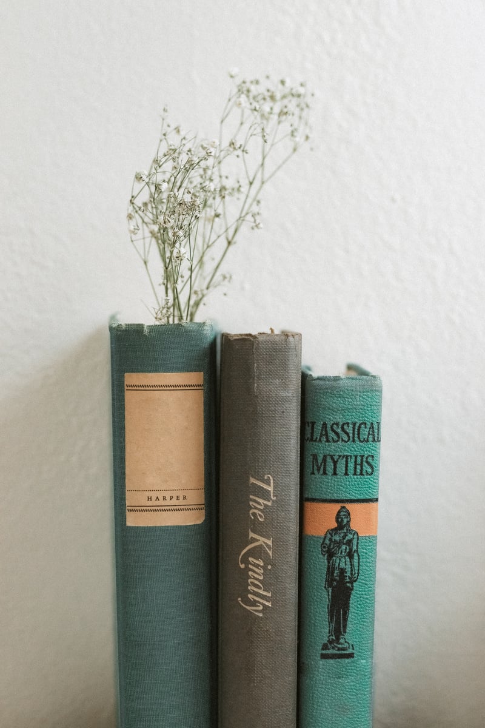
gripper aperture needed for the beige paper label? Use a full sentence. From the image, the width of the beige paper label is estimated at 2.9 cm.
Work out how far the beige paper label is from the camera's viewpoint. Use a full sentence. The estimated depth of the beige paper label from the camera is 29.8 cm.
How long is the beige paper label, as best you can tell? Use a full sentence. Based on the photo, the length of the beige paper label is estimated at 5.6 cm.
